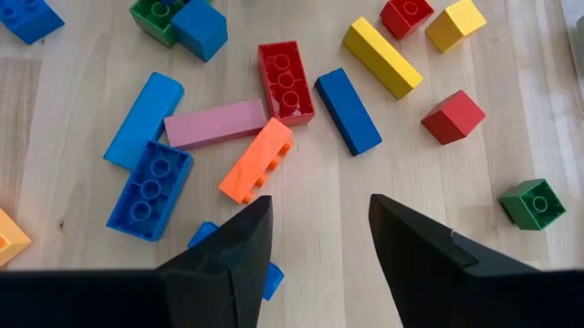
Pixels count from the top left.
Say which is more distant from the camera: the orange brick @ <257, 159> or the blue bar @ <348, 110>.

the blue bar

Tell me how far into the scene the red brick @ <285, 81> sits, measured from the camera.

23.5 cm

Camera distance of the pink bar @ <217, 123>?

22.5 cm

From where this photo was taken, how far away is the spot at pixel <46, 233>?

20.6 cm

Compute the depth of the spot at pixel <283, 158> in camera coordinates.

24.1 cm

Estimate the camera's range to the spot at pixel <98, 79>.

23.2 cm

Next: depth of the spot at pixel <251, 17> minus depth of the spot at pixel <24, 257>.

6.0 cm

